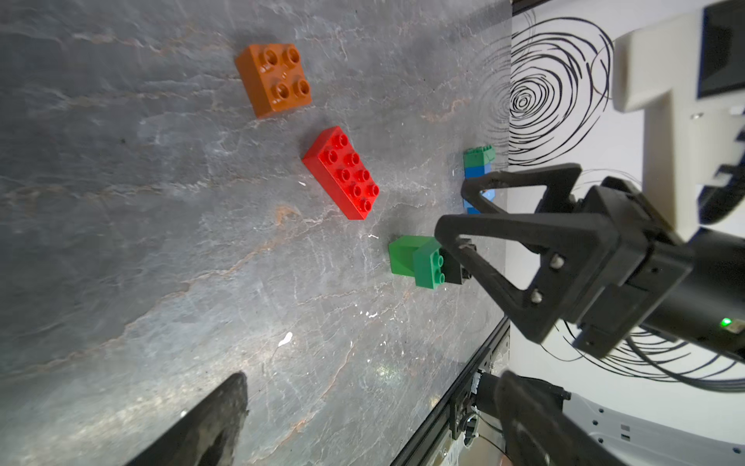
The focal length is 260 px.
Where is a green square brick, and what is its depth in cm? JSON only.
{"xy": [428, 259], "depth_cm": 23.1}
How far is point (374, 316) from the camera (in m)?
0.261
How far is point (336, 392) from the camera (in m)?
0.226
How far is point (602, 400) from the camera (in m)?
0.628
